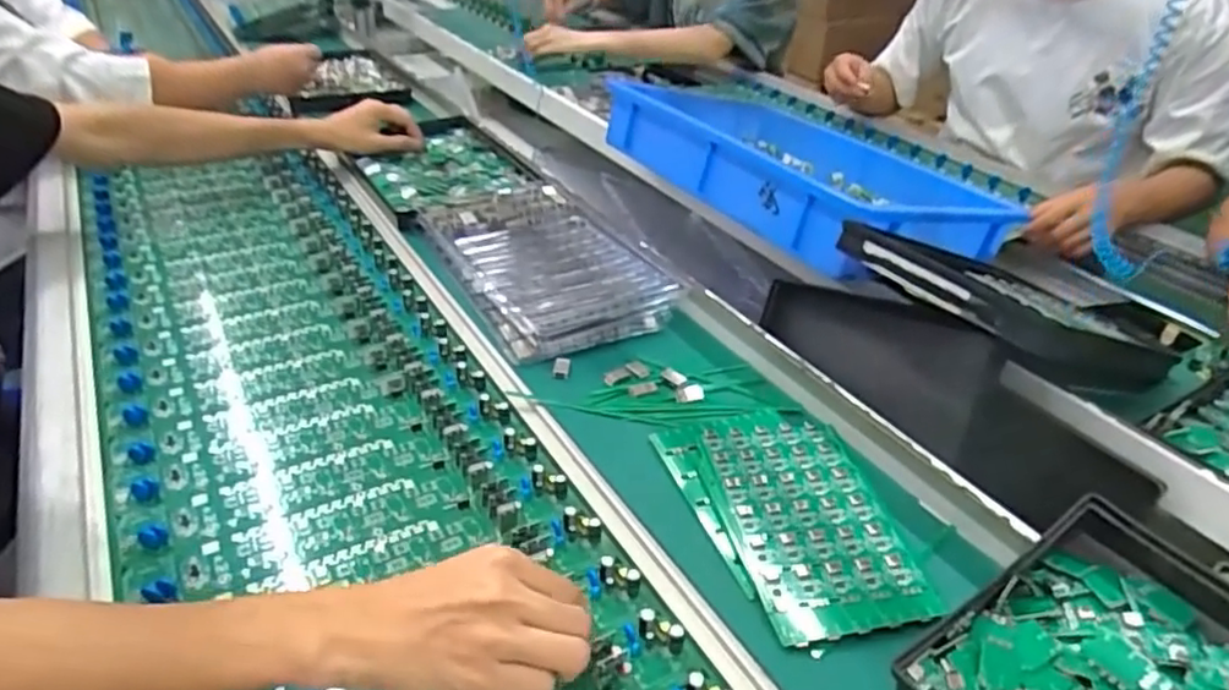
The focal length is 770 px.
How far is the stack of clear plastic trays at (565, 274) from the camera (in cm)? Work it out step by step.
Edge pixels: (418, 215), (678, 297)
Actual span ≈ 27.9 cm
Span in pixels = √((678 − 418)² + (297 − 215)²) = 273 px
Depth = focal length × actual span / span in pixels = 770 × 27.9 / 273 = 78.7 cm
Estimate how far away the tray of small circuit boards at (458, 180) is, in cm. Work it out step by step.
Edge pixels: (352, 158), (541, 182)
Actual span ≈ 23.7 cm
Span in pixels = √((541 − 352)² + (182 − 158)²) = 191 px
Depth = focal length × actual span / span in pixels = 770 × 23.7 / 191 = 95.5 cm
